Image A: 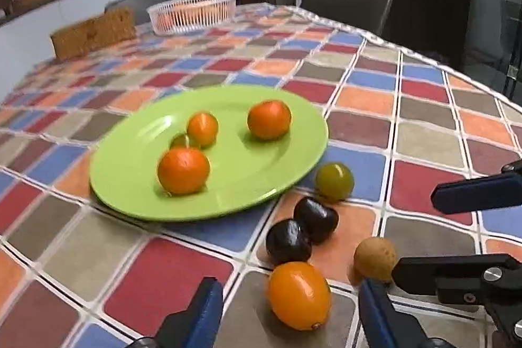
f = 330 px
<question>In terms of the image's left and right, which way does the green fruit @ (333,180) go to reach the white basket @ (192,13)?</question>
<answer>Left</answer>
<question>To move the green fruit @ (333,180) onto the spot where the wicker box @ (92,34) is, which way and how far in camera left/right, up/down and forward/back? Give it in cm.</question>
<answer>Left 58.7 cm, up 45.5 cm, forward 47.2 cm</answer>
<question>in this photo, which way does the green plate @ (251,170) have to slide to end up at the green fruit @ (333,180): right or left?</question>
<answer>Right</answer>
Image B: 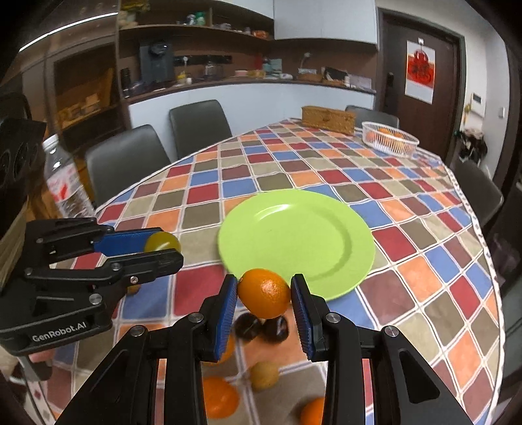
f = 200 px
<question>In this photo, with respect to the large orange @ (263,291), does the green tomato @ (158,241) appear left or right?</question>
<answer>Left</answer>
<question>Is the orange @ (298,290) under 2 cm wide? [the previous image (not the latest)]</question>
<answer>No</answer>
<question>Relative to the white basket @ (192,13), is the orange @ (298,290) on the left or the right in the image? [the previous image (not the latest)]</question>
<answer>Right</answer>
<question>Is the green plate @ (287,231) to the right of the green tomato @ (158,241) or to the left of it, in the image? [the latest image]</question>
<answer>Right</answer>
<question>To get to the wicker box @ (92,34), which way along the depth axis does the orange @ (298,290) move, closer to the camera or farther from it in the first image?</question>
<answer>Farther</answer>
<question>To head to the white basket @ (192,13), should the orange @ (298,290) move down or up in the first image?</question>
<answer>Up</answer>
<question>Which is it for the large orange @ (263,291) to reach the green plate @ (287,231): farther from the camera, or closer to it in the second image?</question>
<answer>Farther</answer>
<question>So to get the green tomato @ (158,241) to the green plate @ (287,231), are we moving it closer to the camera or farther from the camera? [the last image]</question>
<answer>Farther</answer>
